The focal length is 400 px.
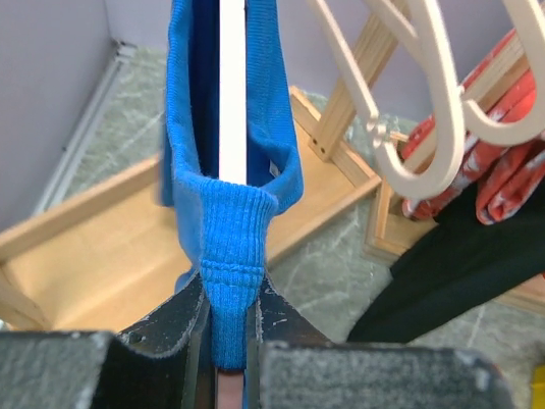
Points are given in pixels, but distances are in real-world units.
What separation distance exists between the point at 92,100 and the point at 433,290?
642 mm

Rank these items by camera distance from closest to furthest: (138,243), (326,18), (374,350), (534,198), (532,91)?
(374,350)
(326,18)
(532,91)
(534,198)
(138,243)

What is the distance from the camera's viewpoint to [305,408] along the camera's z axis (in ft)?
0.099

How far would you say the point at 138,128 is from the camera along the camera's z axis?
688 millimetres

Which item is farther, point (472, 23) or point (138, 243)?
point (472, 23)

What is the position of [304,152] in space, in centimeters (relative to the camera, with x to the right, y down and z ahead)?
(5.6, -9.3, 72.5)

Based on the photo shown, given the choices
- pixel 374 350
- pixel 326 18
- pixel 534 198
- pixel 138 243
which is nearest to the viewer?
pixel 374 350

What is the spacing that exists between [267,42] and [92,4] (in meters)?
0.605

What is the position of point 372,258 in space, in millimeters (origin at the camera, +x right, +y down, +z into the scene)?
(162, 88, 654)

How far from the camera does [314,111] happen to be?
713 mm

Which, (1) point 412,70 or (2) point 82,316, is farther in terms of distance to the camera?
(1) point 412,70

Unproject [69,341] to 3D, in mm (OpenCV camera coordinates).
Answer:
(-18, 12, 33)

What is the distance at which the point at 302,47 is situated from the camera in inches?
28.80

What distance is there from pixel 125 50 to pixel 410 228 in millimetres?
633

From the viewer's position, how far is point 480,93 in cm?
47.3

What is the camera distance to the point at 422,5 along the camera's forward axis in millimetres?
235

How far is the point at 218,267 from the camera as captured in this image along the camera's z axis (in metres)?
0.104

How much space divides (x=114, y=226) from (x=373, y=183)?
16.46 inches

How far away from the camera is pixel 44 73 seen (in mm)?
570

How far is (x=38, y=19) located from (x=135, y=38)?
268 millimetres

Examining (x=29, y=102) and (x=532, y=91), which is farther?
(x=29, y=102)

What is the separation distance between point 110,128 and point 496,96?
1.883 feet

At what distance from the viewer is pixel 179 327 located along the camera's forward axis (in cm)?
8.1
